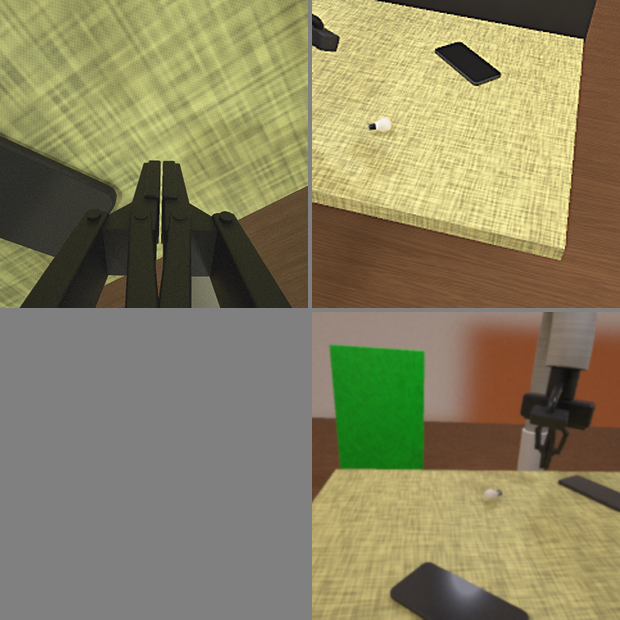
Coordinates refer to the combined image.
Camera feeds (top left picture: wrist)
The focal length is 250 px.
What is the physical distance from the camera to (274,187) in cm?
17.4

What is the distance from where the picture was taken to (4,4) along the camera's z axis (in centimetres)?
12.7

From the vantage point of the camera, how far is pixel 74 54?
0.449 ft

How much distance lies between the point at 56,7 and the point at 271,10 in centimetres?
10.9

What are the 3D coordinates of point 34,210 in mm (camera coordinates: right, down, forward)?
(-79, 37, 171)

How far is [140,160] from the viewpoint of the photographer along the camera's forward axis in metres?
0.164

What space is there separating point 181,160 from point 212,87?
0.050m

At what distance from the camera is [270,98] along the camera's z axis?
147 millimetres

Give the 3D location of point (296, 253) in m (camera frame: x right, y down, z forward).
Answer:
(0.830, 0.577, 1.416)

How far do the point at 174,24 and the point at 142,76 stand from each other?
0.031 metres

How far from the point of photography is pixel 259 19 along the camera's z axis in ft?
0.422

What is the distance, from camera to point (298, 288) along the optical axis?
1.552 meters

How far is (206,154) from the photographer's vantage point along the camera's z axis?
163mm

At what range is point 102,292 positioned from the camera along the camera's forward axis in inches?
60.55

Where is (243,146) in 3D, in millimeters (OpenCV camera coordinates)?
(59, -5, 160)
